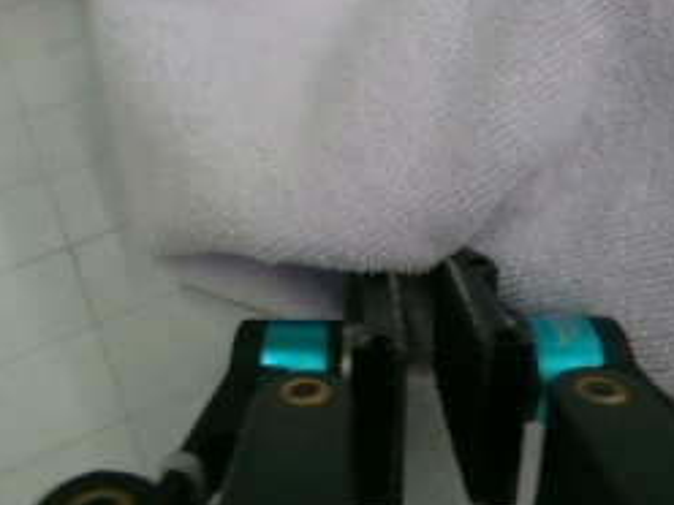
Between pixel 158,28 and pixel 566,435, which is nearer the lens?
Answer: pixel 566,435
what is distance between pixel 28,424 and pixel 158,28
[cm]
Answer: about 7 centimeters
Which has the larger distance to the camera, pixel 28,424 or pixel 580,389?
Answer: pixel 28,424
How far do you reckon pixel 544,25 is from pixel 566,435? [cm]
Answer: about 6 centimeters
